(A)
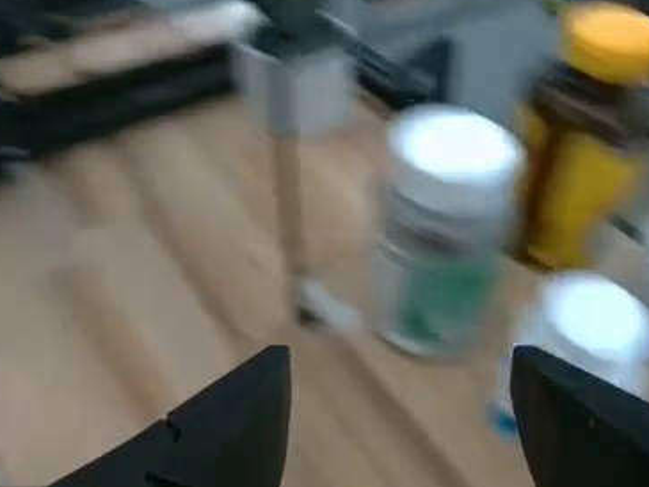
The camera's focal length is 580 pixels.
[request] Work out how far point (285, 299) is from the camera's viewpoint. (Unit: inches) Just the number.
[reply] 15.2
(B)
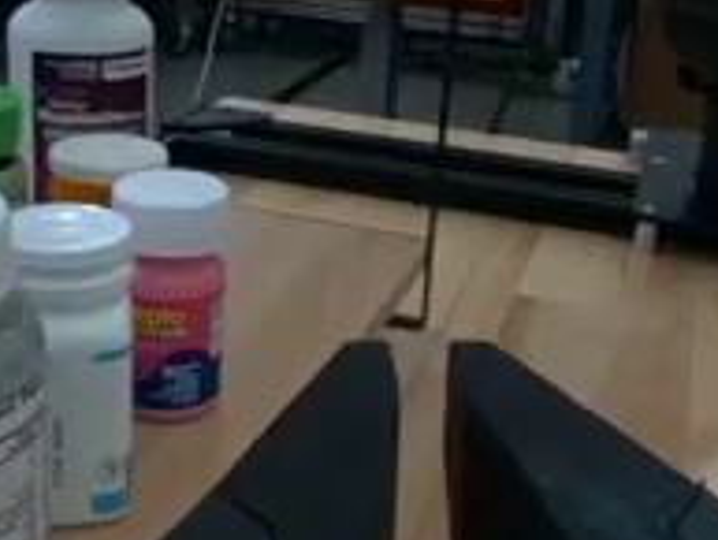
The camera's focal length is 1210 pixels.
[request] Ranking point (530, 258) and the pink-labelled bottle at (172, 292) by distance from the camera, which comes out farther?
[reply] point (530, 258)
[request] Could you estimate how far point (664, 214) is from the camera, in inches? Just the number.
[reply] 28.7
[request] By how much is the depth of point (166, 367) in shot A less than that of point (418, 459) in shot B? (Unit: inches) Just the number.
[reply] 4.6
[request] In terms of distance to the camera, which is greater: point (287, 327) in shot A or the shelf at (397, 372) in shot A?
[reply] point (287, 327) in shot A
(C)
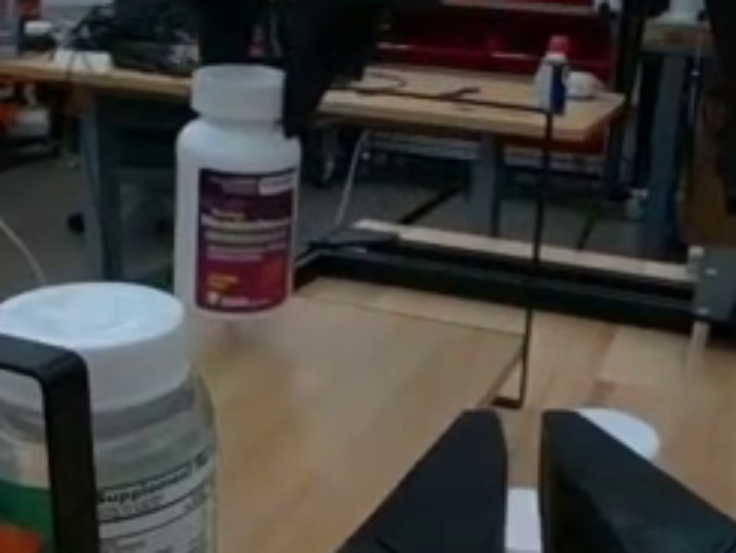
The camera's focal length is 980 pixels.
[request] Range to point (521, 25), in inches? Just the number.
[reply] 148.8
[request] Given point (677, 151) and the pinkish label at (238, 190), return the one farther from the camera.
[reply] point (677, 151)
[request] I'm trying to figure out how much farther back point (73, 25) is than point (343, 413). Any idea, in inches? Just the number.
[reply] 95.3
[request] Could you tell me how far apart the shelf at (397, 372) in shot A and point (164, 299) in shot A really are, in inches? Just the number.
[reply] 6.8
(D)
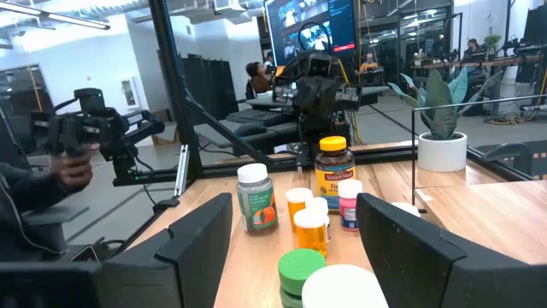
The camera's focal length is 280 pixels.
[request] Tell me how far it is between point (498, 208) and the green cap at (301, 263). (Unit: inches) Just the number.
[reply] 12.1
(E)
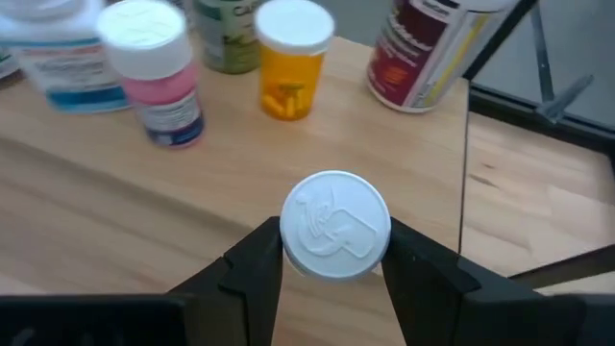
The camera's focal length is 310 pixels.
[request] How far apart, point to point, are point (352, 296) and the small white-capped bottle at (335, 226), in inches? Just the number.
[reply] 5.4
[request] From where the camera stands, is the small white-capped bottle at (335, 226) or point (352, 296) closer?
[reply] small white-capped bottle at (335, 226)
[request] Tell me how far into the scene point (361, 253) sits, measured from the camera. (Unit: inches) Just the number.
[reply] 3.5
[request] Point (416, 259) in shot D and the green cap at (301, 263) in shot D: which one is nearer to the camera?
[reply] point (416, 259) in shot D
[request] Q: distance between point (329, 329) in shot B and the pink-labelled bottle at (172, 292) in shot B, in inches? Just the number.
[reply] 4.5
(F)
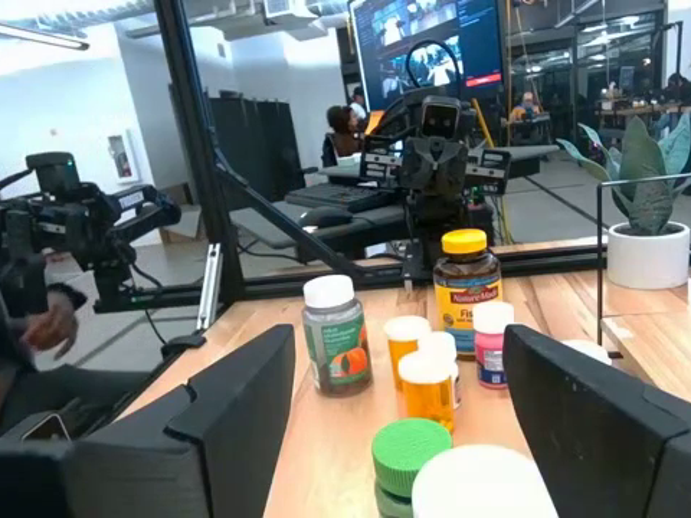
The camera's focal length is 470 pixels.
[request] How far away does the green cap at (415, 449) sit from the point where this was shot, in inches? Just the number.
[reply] 9.8
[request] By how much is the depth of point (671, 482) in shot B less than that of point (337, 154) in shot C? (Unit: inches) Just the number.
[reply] 149.3
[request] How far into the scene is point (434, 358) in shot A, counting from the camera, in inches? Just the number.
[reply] 11.7
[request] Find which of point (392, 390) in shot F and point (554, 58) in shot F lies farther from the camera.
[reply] point (554, 58) in shot F
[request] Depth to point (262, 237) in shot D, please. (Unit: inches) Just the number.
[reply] 18.7
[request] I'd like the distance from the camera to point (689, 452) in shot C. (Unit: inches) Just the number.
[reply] 21.3
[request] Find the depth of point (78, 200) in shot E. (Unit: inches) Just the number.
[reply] 8.6
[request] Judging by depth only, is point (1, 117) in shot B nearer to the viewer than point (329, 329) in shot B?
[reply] Yes.
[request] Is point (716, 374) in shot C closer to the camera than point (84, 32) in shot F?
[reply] Yes.
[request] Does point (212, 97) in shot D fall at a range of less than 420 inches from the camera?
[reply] Yes.
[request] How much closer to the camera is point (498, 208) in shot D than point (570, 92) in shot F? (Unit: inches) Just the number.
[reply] 147.6
